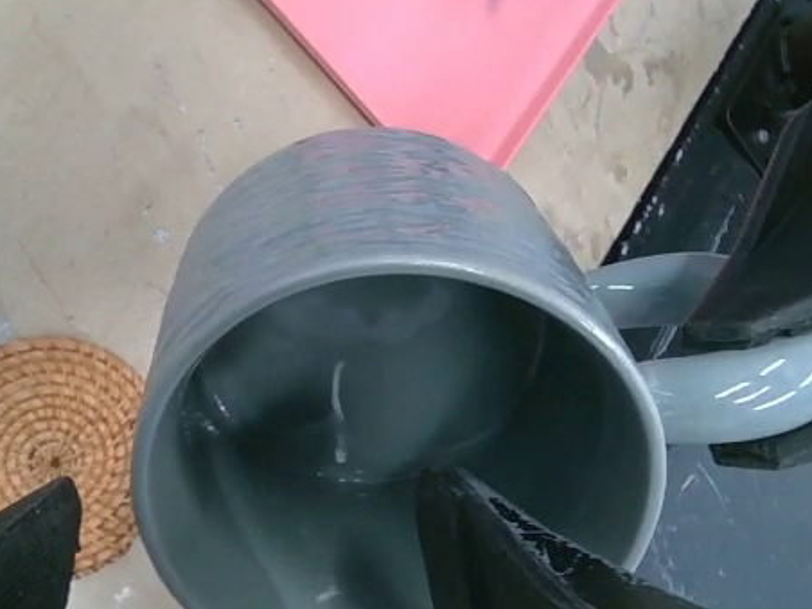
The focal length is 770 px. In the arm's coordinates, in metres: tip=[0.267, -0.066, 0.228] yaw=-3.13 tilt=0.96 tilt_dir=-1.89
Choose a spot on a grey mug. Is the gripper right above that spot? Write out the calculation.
Grey mug: at (388, 347)
Where the gripper would land: (220, 478)
Offset right in the image ≈ 0.035 m
Offset up in the image ≈ 0.030 m
Image right, in the arm's axes = (cos(yaw), sin(yaw)) = (cos(-3.13), sin(-3.13)) = (-1.000, -0.012)
Image up, in the arm's axes = (-sin(yaw), cos(yaw)) = (0.012, -1.000)
Move = offset right × image right + offset up × image up = 0.035 × (-1.000, -0.012) + 0.030 × (0.012, -1.000) = (-0.035, -0.030) m
Target = tip + move = (0.267, -0.066) + (-0.035, -0.030) = (0.232, -0.096) m
Distance to move = √((-0.035)² + (-0.030)²) = 0.046 m
Lined up (within 0.02 m)? 0.046 ≥ 0.02, so no
